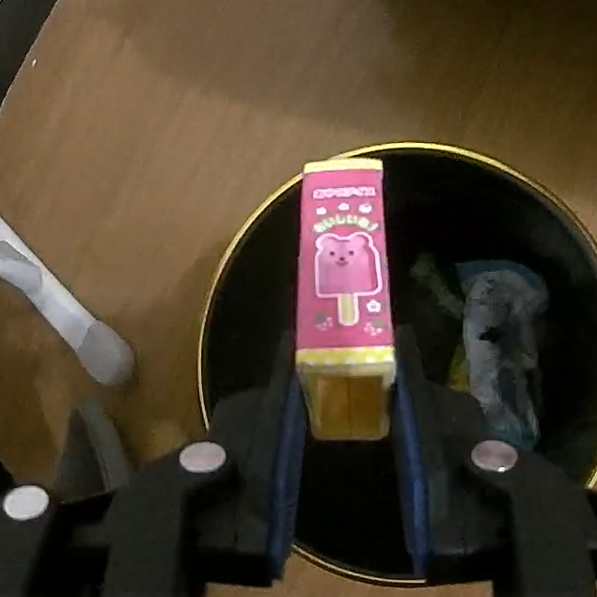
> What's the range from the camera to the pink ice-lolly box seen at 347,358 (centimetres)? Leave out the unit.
10.0
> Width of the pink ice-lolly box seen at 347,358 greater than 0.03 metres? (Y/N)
N
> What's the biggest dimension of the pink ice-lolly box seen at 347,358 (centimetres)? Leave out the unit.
6.0
